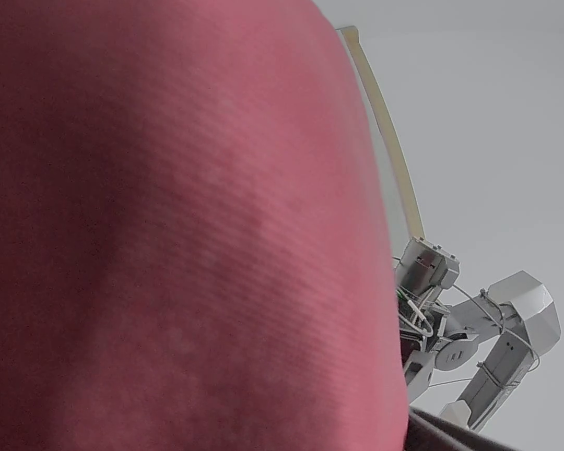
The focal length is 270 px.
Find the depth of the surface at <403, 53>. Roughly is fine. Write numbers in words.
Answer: One hundred twenty-eight centimetres.
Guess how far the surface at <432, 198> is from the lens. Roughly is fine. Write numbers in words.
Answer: One hundred fourteen centimetres.
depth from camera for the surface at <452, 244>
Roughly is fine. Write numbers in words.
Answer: One hundred ten centimetres.
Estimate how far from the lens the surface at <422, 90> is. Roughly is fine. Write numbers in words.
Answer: One hundred twenty-three centimetres.
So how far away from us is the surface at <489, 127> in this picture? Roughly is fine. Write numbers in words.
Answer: One hundred sixteen centimetres.
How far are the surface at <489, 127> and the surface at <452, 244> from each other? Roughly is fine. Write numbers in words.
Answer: Sixty-five centimetres.
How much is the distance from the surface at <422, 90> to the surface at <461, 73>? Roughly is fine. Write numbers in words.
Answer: Twenty-seven centimetres.
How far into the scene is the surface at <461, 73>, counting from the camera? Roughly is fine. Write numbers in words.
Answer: One hundred twenty-one centimetres.
